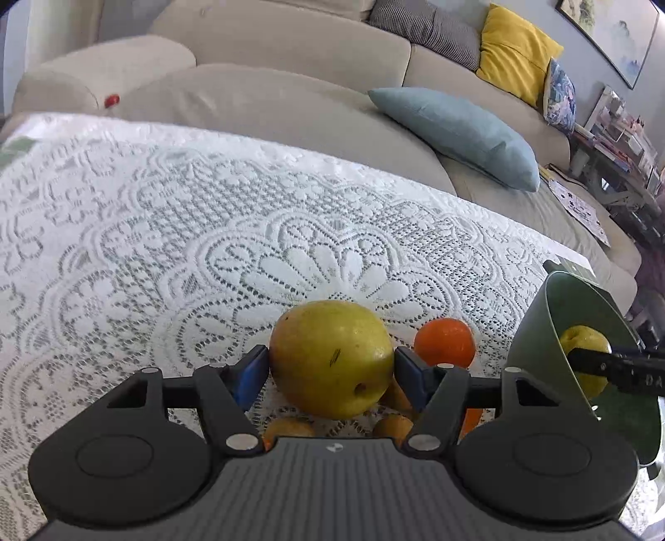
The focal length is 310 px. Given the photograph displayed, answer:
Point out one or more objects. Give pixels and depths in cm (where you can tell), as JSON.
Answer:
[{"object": "lace cloth", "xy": [166, 233]}, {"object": "orange", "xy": [445, 343], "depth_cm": 19.2}, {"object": "yellow-green pear", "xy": [331, 359], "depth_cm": 13.1}, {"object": "green bowl", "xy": [536, 333], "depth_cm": 17.4}]

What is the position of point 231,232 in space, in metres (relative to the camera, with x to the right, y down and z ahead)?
(-0.088, -0.039, 0.255)

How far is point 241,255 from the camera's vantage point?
23.9 centimetres

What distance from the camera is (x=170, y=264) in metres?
0.208

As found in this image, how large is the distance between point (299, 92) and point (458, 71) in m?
0.774

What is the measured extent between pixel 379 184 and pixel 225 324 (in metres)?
0.299

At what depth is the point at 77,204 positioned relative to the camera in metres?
0.214

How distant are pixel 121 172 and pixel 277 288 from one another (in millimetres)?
229

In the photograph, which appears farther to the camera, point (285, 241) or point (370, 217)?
point (370, 217)

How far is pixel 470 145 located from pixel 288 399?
66.9 centimetres

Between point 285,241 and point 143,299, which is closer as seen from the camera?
point 143,299

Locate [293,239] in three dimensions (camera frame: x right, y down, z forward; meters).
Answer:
(-0.036, -0.034, 0.272)

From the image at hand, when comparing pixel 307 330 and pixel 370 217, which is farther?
pixel 370 217

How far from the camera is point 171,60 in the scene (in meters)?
0.654

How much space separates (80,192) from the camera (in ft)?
0.738

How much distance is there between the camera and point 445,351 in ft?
0.625

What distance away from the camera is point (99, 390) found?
0.425ft

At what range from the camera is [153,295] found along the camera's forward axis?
7.35 inches
